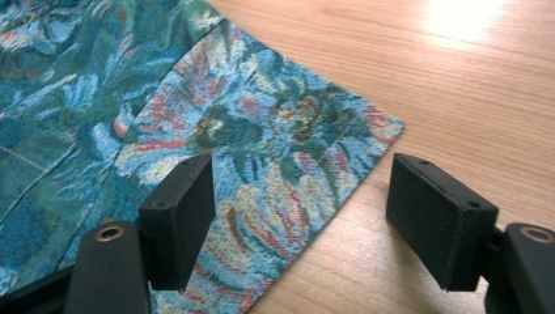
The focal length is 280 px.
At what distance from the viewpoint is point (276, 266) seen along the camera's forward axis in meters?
0.10

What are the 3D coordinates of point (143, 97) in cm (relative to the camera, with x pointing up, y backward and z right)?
(2.9, -13.6, -6.4)

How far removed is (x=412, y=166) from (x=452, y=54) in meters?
0.09

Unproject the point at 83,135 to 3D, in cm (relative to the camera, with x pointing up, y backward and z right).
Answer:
(1.1, -13.5, -9.2)

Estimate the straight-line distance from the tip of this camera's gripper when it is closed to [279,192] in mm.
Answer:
10

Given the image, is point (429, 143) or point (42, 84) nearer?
point (429, 143)

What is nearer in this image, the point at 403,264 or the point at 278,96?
the point at 403,264

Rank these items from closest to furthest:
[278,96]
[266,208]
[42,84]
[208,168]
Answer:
[208,168] < [266,208] < [278,96] < [42,84]

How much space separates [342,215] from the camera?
4.15 inches

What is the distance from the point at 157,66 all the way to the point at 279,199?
93 millimetres

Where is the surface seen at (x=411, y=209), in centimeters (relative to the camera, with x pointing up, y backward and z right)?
(-1.4, -7.8, 3.7)

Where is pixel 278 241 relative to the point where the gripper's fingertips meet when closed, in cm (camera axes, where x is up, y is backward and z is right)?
(-2.2, 0.8, -0.8)

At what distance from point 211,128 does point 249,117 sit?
19mm

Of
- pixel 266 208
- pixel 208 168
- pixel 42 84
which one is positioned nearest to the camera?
pixel 208 168

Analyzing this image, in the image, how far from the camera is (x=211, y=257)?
105 mm

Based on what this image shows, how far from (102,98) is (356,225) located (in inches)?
5.45

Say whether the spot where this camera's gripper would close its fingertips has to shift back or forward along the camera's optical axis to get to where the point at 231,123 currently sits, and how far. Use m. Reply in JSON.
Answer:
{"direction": "forward", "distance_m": 0.022}

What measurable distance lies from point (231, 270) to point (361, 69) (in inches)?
4.24

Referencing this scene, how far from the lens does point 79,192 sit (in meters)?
0.12

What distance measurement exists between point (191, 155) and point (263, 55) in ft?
0.22

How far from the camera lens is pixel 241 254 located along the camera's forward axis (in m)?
0.10

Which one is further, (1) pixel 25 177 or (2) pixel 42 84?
(2) pixel 42 84

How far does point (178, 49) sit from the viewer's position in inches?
5.76

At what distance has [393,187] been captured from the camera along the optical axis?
3.40 inches

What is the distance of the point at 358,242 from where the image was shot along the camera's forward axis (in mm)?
100

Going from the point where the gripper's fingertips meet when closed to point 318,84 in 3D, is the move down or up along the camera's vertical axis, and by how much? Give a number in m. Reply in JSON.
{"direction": "up", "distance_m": 0.044}

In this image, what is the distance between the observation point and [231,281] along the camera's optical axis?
0.10 m
